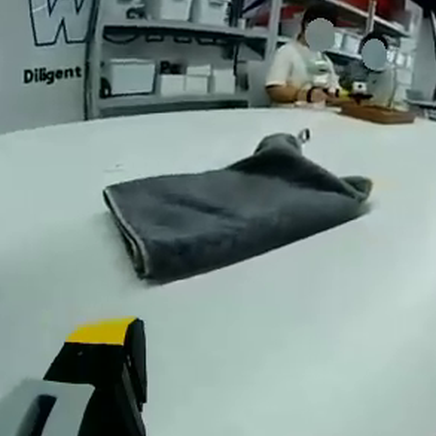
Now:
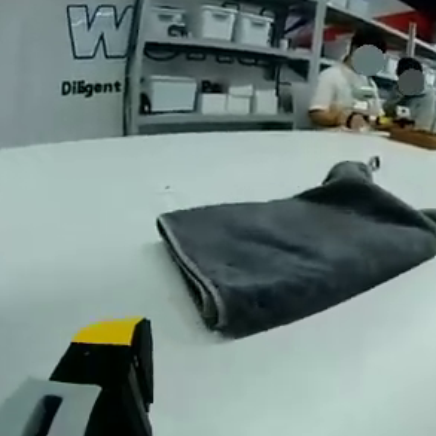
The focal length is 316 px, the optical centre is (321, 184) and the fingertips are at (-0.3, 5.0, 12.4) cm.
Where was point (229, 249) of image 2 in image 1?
[159, 212]
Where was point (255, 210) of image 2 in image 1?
[188, 180]
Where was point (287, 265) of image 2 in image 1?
[207, 223]
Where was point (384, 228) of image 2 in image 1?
[306, 193]
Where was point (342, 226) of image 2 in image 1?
[266, 192]
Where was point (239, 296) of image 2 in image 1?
[164, 248]
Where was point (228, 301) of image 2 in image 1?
[153, 252]
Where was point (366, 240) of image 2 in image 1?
[287, 203]
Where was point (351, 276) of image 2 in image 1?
[264, 232]
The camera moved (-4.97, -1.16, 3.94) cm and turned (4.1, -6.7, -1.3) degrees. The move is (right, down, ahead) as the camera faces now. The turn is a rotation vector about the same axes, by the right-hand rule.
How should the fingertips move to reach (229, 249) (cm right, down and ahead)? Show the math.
Match in image 1: (159, 212)
Lens distortion: too large to triangulate
Estimated depth ≈ 28.2 cm
Right of the camera ≈ -8.5 cm
Down from the camera ≈ 6.1 cm
From the fingertips = (right, down, depth) − fingertips = (-8.5, 6.1, 28.2) − (-0.3, 5.0, 12.4) = (-8.2, 1.1, 15.8) cm
Is that point where the fingertips would close? no
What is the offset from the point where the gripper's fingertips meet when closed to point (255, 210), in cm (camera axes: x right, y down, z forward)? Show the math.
Match in image 1: (188, 180)
Lens distortion: too large to triangulate
Estimated depth ≈ 37.9 cm
Right of the camera = (x − centre x) × depth / focal length = (255 − 321) × 37.9 / 316 = -7.9 cm
Down from the camera = (y − centre y) × depth / focal length = (210 − 184) × 37.9 / 316 = 3.1 cm
From the fingertips = (right, down, depth) − fingertips = (-7.9, 3.1, 37.9) − (-0.3, 5.0, 12.4) = (-7.6, -1.9, 25.5) cm
Is that point where the fingertips would close? no
